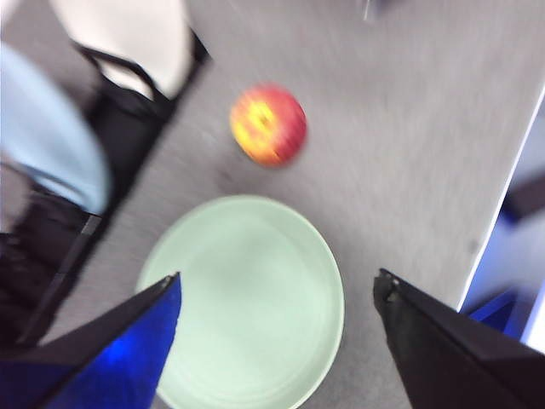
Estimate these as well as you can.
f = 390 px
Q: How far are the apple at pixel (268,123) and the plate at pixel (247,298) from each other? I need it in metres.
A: ~0.168 m
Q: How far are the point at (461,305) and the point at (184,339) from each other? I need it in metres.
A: ~0.255 m
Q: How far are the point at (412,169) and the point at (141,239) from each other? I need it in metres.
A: ~0.299 m
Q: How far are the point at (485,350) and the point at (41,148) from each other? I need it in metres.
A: ~0.488 m
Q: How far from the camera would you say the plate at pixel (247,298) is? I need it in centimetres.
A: It's roughly 37.4 cm from the lens.
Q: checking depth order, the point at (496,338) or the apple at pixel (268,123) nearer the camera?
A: Should be the point at (496,338).
